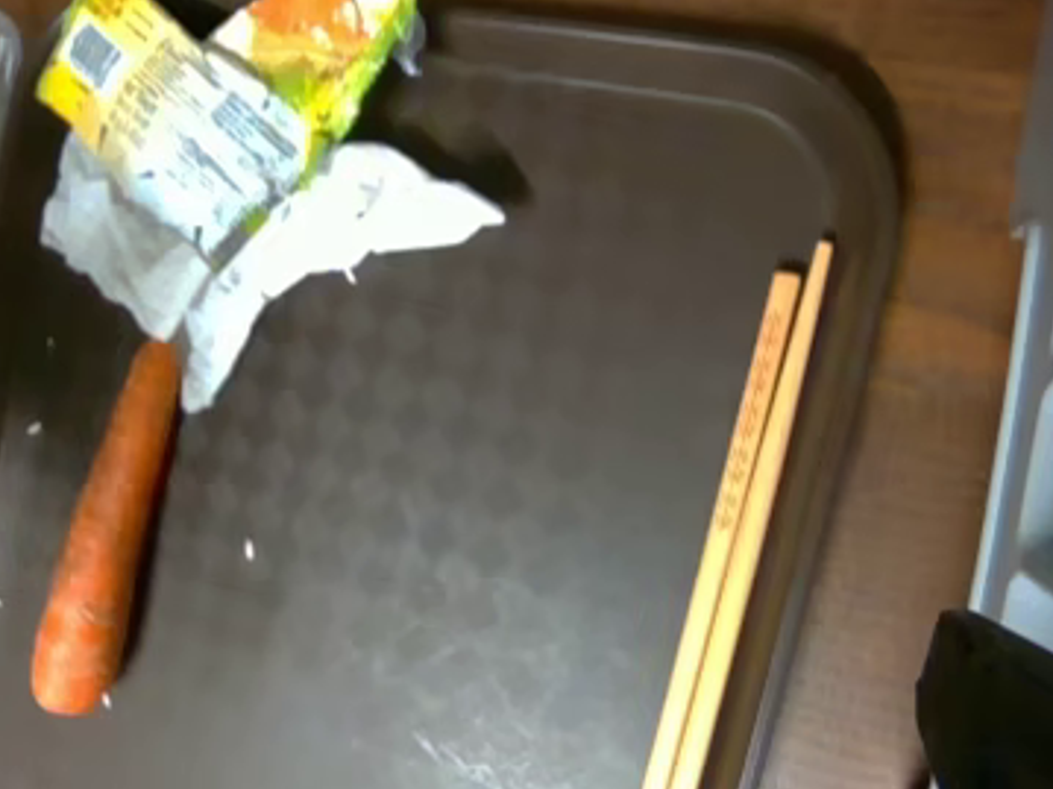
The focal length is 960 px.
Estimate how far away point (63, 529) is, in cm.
35.0
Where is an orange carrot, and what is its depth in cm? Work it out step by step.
Pixel: (89, 593)
Endpoints: (62, 715), (155, 345)
Size in the image = sqrt((155 - 62)**2 + (715 - 345)**2) = 382 px
Actual size ~ 12.9 cm
Depth = focal length * actual size / size in the image = 960 * 12.9 / 382 = 32.4 cm
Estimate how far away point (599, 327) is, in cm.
27.9
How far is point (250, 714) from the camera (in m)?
0.319
